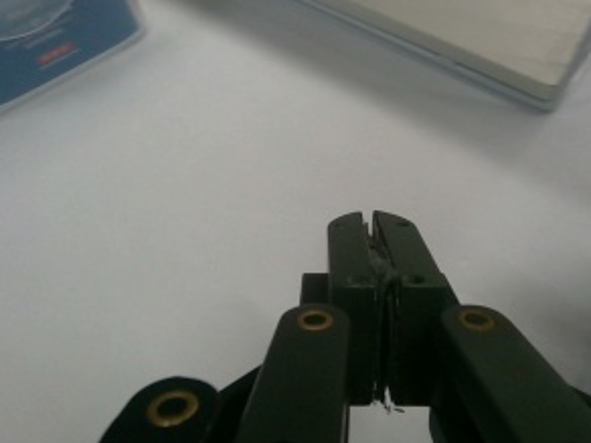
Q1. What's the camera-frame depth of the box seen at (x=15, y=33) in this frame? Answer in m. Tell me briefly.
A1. Somewhere near 0.230 metres.

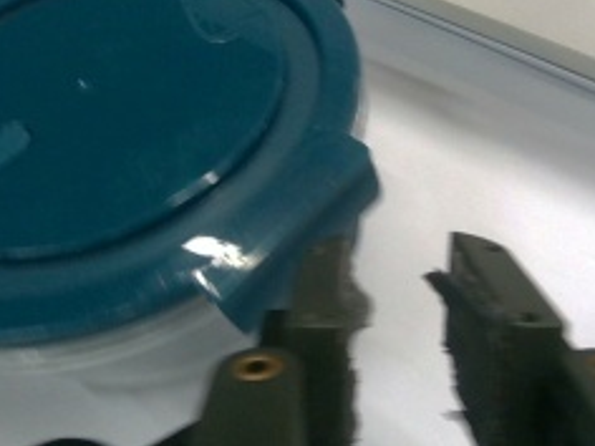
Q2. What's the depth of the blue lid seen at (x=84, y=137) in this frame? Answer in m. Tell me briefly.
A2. Somewhere near 0.143 metres.

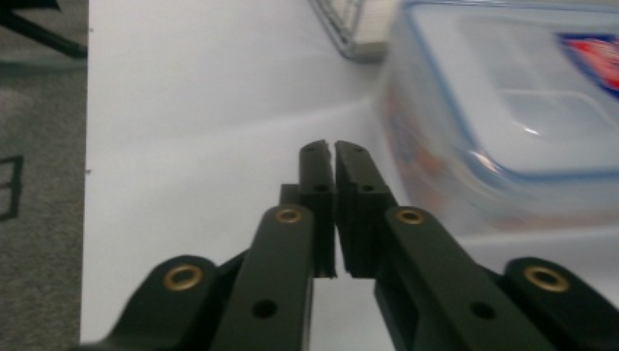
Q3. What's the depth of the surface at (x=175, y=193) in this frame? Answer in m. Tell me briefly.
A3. Somewhere near 0.153 metres.

